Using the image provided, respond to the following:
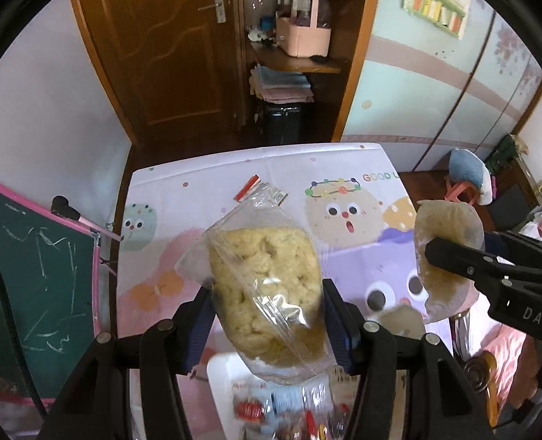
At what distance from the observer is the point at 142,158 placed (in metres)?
1.34

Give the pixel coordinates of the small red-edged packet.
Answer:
[248, 189]

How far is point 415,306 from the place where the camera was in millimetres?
331

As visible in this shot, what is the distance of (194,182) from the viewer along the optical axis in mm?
447

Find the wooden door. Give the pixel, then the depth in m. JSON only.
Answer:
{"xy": [167, 58], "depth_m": 0.874}

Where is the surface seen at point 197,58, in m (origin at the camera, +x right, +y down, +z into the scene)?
(-0.403, -0.916, 0.934)

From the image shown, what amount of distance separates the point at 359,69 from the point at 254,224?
32.86 inches

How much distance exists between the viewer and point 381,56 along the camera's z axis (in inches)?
22.66

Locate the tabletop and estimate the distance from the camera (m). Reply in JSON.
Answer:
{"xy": [355, 272], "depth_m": 0.364}

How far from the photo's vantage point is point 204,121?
1.35 m

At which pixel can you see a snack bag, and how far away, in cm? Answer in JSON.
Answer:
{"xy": [262, 292], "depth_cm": 8.6}

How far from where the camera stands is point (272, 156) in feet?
1.58

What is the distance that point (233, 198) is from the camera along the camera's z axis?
0.43m

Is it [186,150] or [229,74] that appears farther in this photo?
[186,150]

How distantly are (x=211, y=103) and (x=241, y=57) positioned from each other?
36.9 centimetres

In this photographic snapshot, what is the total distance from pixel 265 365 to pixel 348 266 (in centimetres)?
31.4

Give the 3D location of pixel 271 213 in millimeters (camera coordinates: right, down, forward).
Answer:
(0, -3, 106)

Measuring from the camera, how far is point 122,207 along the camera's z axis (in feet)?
3.69

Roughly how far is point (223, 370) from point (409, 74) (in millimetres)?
1142

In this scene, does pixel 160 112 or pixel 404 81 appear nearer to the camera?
pixel 404 81

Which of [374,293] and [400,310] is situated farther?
[374,293]
